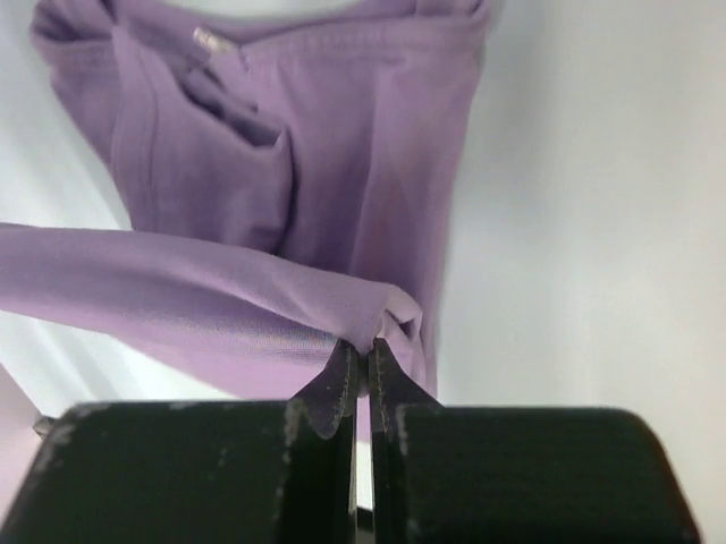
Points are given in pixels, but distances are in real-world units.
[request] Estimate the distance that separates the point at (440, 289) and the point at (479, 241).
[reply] Approximately 3.9 cm.
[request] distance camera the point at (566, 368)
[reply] Approximately 24.2 cm.
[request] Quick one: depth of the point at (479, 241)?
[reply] Approximately 21.7 cm.
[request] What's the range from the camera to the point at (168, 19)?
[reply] Approximately 22.8 cm.
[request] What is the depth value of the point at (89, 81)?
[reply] Approximately 27.1 cm.
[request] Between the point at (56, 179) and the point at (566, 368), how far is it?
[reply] Approximately 39.7 cm.
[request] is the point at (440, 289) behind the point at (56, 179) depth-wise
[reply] Nope.
